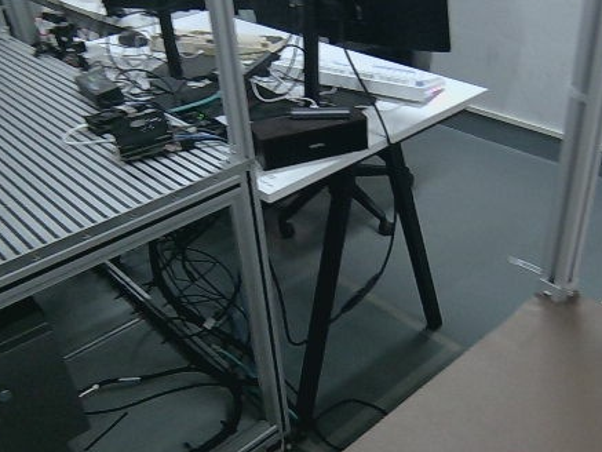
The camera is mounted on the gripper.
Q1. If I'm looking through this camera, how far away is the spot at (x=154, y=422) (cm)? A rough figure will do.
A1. around 147 centimeters

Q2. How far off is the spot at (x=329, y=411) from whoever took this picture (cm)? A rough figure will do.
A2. around 152 centimeters

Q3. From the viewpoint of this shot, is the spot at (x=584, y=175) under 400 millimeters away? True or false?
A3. false

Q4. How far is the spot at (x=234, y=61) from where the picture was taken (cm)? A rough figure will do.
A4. around 95 centimeters

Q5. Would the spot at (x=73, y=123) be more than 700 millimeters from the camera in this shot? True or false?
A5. true

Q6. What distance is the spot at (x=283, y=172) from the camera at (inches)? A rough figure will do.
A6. around 46 inches

